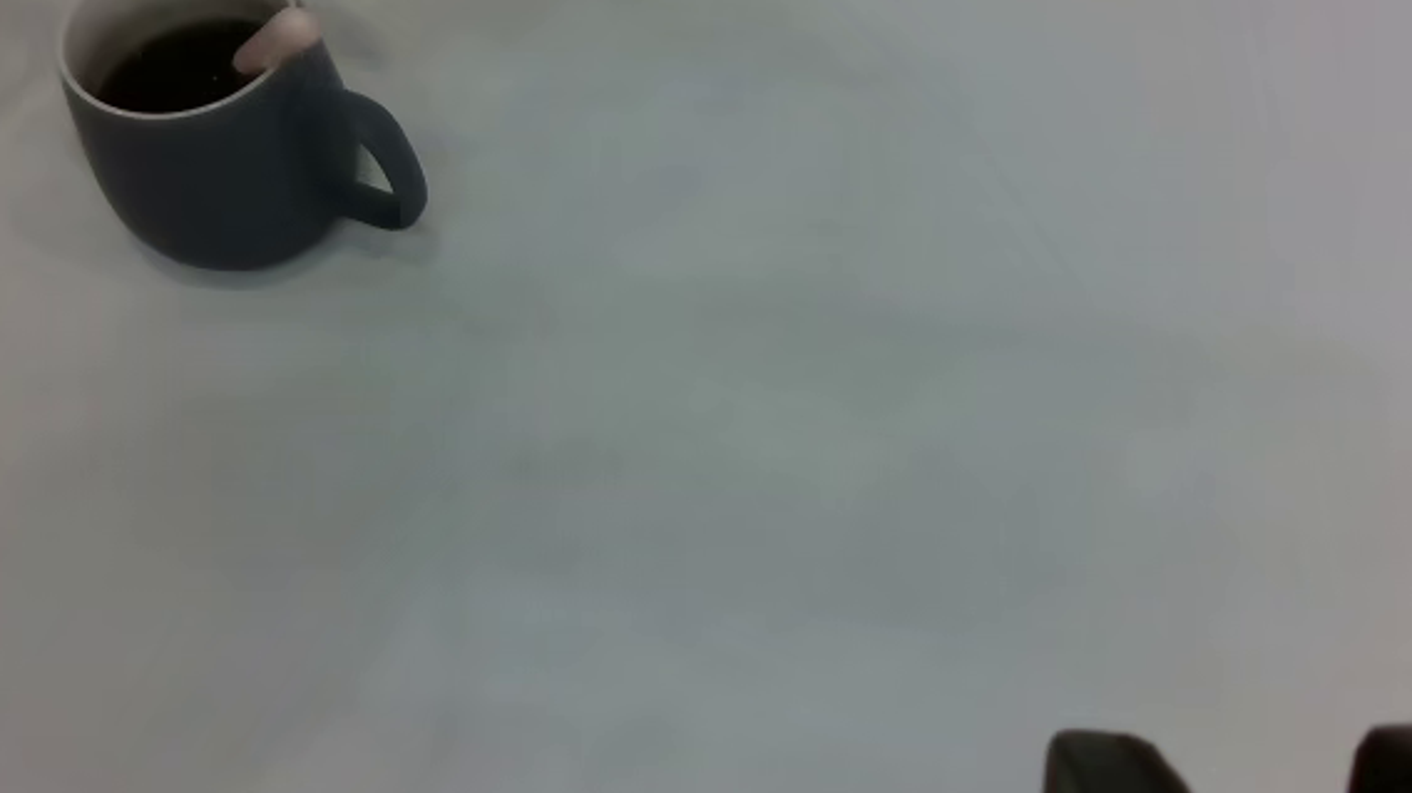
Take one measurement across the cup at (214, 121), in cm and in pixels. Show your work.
Actual span ~ 9.8 cm
Opposite edges: (98, 180), (331, 63)
Span in pixels = sqrt((331 - 98)**2 + (180 - 63)**2) = 261 px
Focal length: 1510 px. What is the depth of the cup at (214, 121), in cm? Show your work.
Distance from the camera = focal length * actual span / span in pixels = 1510 * 9.8 / 261 = 56.7 cm
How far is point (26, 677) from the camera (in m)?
0.500
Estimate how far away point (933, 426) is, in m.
0.552
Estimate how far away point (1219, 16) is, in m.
0.657
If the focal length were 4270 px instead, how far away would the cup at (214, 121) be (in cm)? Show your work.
Distance from the camera = focal length * actual span / span in pixels = 4270 * 9.8 / 261 = 160.3 cm
